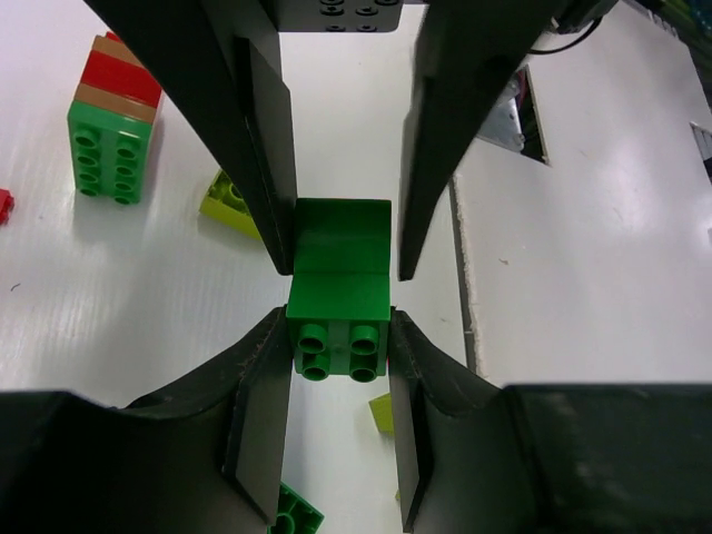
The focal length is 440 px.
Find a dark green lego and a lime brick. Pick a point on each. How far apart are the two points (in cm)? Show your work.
Dark green lego: pixel (339, 297), depth ≈ 13.4 cm
Lime brick: pixel (224, 205), depth ≈ 24.6 cm
Difference in the image plane ≈ 8.3 cm
Depth difference = 24.6 - 13.4 = 11.2 cm
Straight-line distance = √(difference in the image plane² + depth difference²) = √(8.3² + 11.2²) = 13.9 cm
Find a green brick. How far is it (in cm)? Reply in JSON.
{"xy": [109, 141], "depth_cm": 19.2}
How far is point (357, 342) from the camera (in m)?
0.135
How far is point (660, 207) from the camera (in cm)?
53.8
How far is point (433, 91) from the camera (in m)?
0.090
